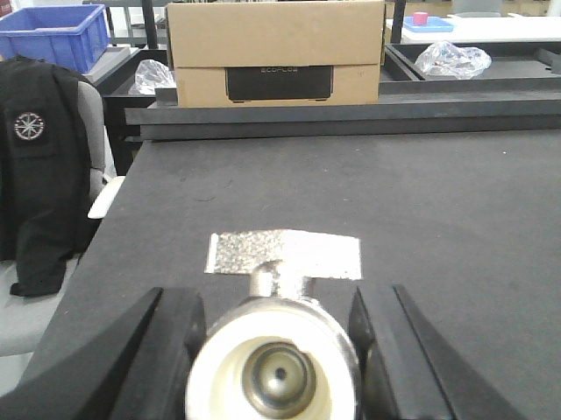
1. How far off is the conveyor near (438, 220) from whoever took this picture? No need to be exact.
0.73 metres
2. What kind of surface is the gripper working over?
A wide, flat, dark grey surface that looks like a conveyor belt.
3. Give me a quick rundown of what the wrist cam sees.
A white, round-ended object with a metallic centre sits between two dark gripper fingers, with a silvery flat strip just beyond it. Below is a wide dark grey surface, with a cardboard box and crumpled clear plastic bags behind it. There's a blue crate at upper left and a black item with a round white emblem on the left.
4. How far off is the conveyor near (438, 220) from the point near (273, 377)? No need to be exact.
0.69 metres
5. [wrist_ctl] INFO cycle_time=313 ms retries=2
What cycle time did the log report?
313 ms
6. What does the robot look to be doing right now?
It seems to be picking up or handling a white, round-ended object over the dark surface.
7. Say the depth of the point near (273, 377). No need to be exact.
0.10 metres
